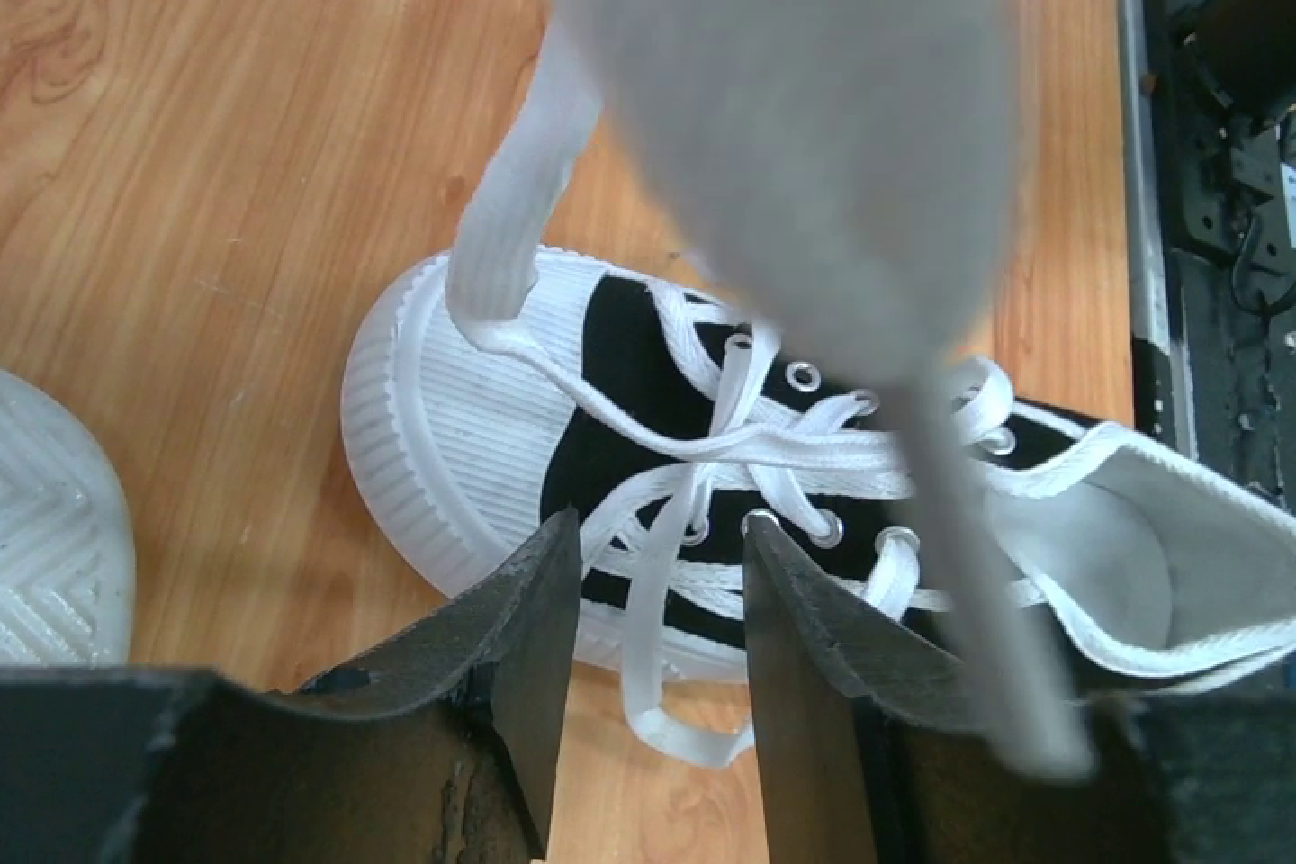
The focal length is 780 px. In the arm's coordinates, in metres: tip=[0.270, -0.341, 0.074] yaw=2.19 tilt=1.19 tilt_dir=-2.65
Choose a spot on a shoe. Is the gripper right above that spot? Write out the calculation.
Shoe: at (11, 522)
Going straight down, the gripper lands at: (633, 545)
Gap right in the image: about -0.114 m
Gap up in the image: about -0.001 m
Image right, in the arm's axes = (cos(yaw), sin(yaw)) = (cos(2.19), sin(2.19)) = (-0.580, 0.814)
Image up, in the arm's axes = (-sin(yaw), cos(yaw)) = (-0.814, -0.580)
Move = gap right * image right + gap up * image up = -0.114 * (-0.580, 0.814) + (-0.001) * (-0.814, -0.580) = (0.067, -0.092) m
New position = tip + move = (0.270, -0.341) + (0.067, -0.092) = (0.337, -0.433) m
Length of the move = sqrt(0.067^2 + (-0.092)^2) = 0.114 m
Lined up (within 0.02 m)? 0.114 >= 0.02, so no
